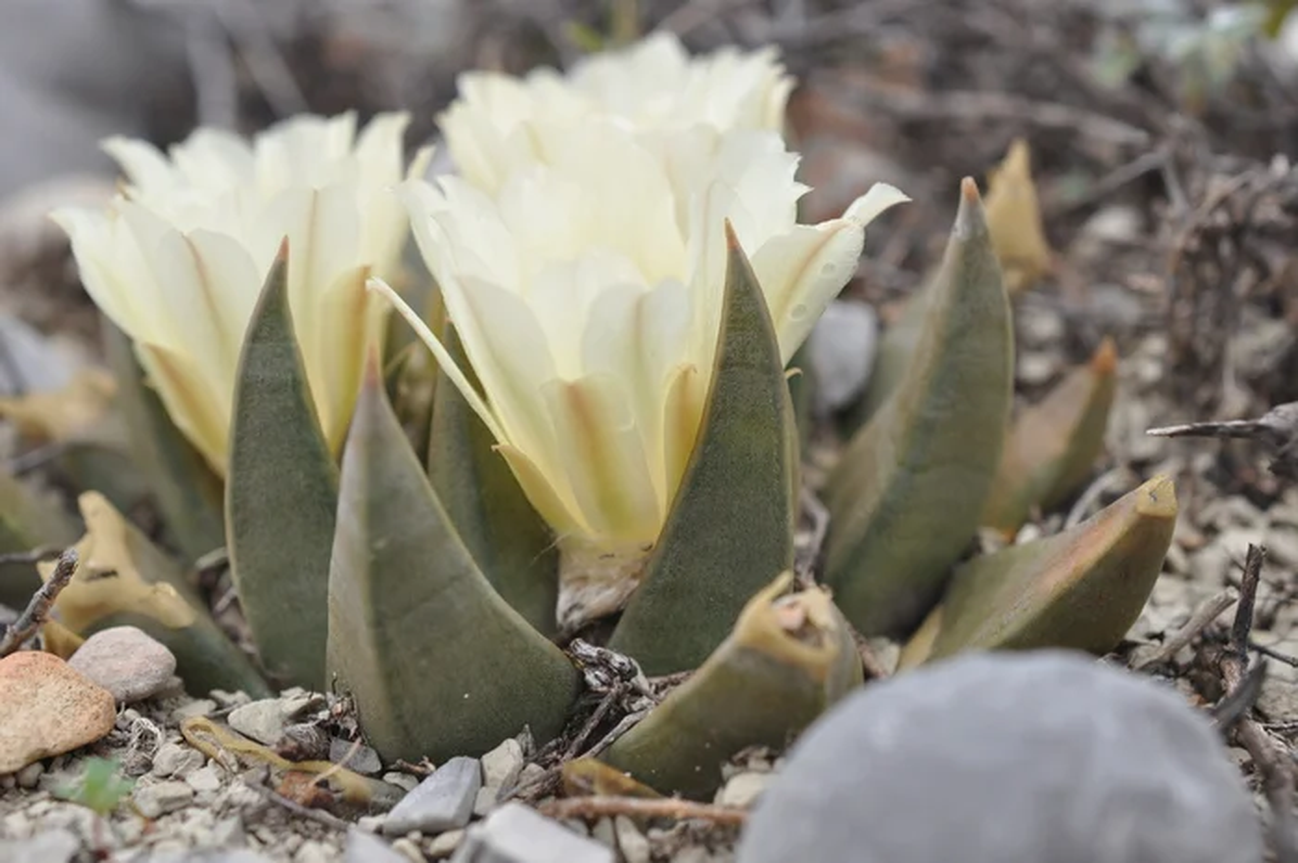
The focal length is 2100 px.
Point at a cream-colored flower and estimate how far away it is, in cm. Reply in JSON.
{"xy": [616, 312], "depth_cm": 17.9}
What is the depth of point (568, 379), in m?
0.185
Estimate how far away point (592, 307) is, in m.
0.179
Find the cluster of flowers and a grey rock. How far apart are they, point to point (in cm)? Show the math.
Cluster of flowers: at (507, 264), depth ~ 18.8 cm
Grey rock: at (842, 353), depth ~ 25.5 cm
Difference in the image plane ~ 3.7 cm
Depth difference = 25.5 - 18.8 = 6.7 cm
Distance = sqrt(difference in the image plane**2 + depth difference**2) = sqrt(3.7**2 + 6.7**2) = 7.7 cm
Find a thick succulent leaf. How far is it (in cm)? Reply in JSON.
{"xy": [926, 444], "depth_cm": 20.7}
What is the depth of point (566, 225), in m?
0.195
